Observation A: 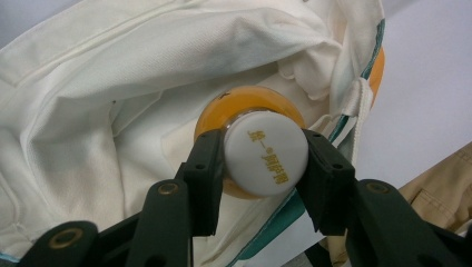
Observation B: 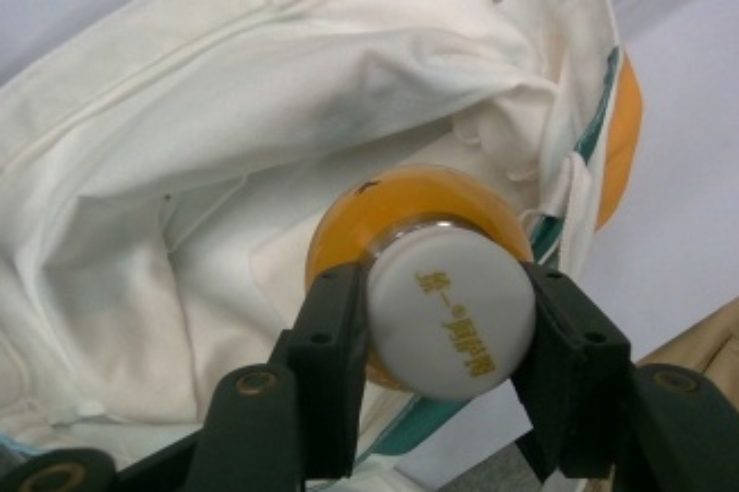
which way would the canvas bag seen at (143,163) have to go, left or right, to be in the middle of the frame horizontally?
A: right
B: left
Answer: A: right
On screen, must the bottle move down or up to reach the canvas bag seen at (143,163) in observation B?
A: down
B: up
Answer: B: up
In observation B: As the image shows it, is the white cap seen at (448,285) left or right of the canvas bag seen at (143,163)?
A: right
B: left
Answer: A: right
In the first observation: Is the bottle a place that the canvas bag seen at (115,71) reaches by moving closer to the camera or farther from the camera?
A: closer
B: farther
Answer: A: closer
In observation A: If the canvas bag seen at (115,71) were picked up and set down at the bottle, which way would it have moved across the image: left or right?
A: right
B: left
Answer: A: right
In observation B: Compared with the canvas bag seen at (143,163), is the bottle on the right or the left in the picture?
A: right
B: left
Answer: A: right
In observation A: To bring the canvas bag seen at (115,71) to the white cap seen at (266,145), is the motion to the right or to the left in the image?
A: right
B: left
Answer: A: right
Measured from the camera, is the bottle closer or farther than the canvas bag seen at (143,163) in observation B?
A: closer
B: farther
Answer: A: closer
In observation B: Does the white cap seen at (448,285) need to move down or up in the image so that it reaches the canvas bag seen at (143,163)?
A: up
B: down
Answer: A: up
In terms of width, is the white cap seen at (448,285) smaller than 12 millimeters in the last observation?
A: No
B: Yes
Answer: A: No
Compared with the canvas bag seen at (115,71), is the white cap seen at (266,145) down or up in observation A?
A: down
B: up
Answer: A: down
